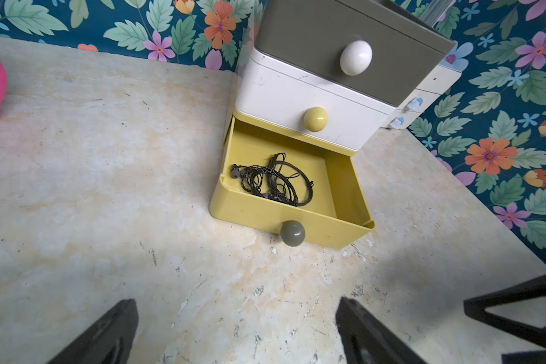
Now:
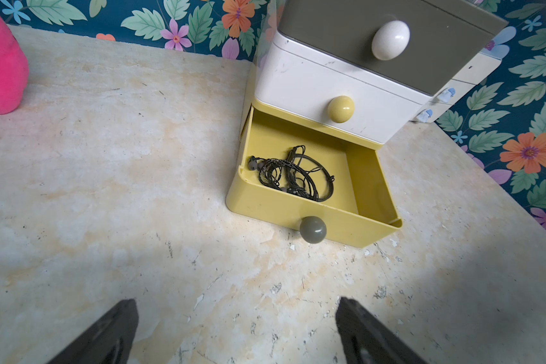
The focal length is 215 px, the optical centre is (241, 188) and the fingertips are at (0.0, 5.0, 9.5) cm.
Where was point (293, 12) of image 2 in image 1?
[268, 30]
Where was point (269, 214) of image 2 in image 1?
[251, 220]
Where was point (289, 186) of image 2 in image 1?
[270, 192]
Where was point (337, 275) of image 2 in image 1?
[317, 275]
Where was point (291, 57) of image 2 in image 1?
[268, 72]
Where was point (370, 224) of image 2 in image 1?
[345, 226]
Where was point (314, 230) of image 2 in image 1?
[294, 234]
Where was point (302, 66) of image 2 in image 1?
[278, 80]
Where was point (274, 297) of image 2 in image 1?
[257, 300]
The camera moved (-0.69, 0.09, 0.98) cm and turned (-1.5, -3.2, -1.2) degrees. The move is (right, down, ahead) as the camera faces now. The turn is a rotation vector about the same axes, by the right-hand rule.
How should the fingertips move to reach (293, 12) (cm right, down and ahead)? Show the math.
In image 1: (268, 30)
Lens distortion: small
Corrected for the turn = (268, 30) rotated by (1.5, 3.2, 1.2) degrees = (284, 20)
Disparity in x = 284 - 293 = -9 px, too small to triangulate
Depth by eye ≈ 20.1 cm
Right of the camera ≈ 4.9 cm
Down from the camera ≈ -15.5 cm
From the fingertips = (right, down, depth) - fingertips = (4.9, -15.5, 20.1) - (0.0, 5.0, 9.5) = (4.9, -20.5, 10.6) cm
Would closing now pinch that exact spot? no
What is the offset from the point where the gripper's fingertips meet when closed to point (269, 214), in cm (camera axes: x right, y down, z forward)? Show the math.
In image 1: (251, 220)
Lens distortion: small
Corrected for the turn = (251, 220) rotated by (1.5, 3.2, 1.2) degrees = (262, 215)
Disparity in x = 262 - 269 = -7 px, too small to triangulate
Depth by eye ≈ 25.2 cm
Right of the camera ≈ 3.2 cm
Down from the camera ≈ 2.9 cm
From the fingertips = (right, down, depth) - fingertips = (3.2, 2.9, 25.2) - (0.0, 5.0, 9.5) = (3.2, -2.1, 15.7) cm
Would closing now pinch that exact spot? no
